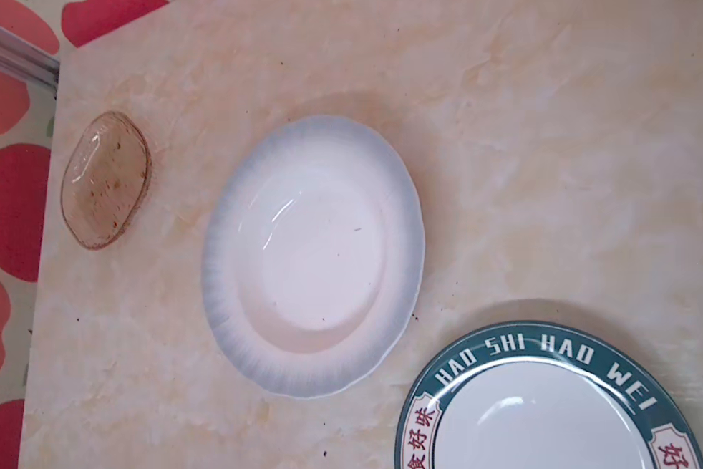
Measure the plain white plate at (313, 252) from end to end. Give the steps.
Actual span ≈ 22.4 cm
Edge pixels: (297, 396), (330, 116)
Span in the image = √((330 - 297)² + (396 - 116)²) = 282 px
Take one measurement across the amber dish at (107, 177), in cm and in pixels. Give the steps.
Actual span ≈ 15.1 cm
Edge pixels: (74, 236), (135, 126)
Span in the image = √((135 - 74)² + (236 - 126)²) = 126 px
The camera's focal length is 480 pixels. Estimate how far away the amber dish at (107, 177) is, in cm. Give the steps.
Distance from the camera = focal length · actual span / span in the image = 480 · 15.1 / 126 = 57.5 cm
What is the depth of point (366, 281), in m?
0.40
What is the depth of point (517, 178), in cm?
35.3
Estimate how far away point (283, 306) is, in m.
0.43
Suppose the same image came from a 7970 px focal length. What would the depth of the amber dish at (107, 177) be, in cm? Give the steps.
Distance from the camera = focal length · actual span / span in the image = 7970 · 15.1 / 126 = 955.1 cm
